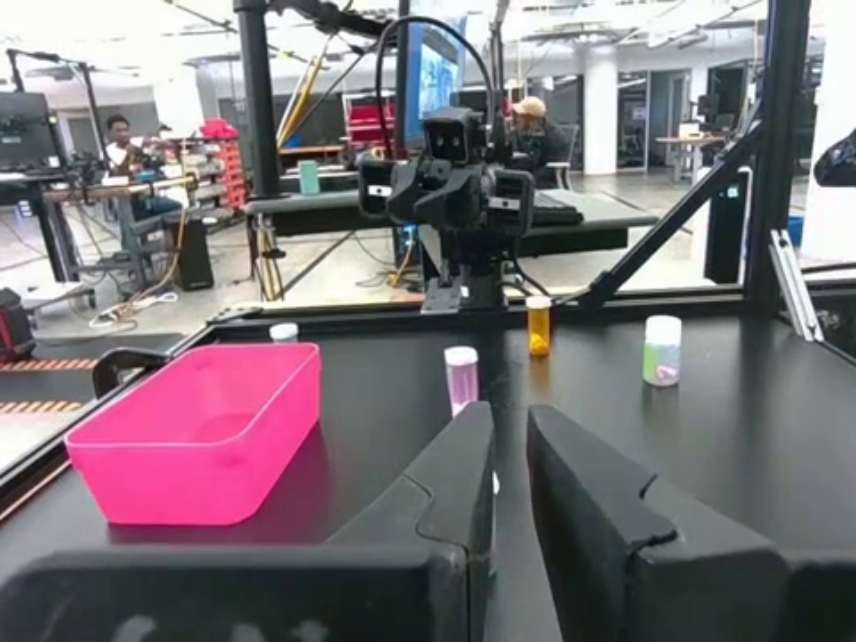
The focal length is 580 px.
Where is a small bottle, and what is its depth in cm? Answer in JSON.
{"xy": [664, 327], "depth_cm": 53.8}
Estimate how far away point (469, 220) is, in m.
0.537
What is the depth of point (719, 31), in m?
3.090
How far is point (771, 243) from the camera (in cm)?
70.2
